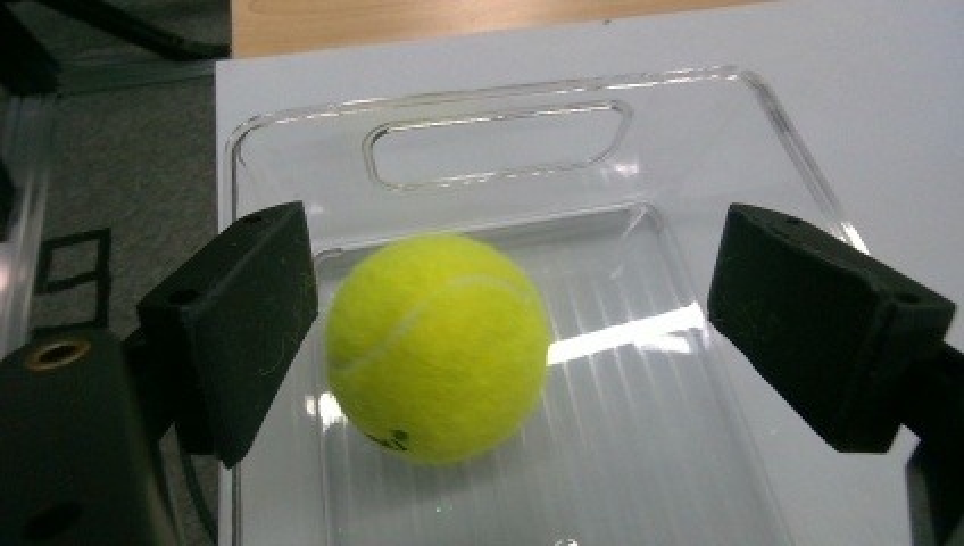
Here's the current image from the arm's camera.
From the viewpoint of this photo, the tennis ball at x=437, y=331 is 5 inches away.
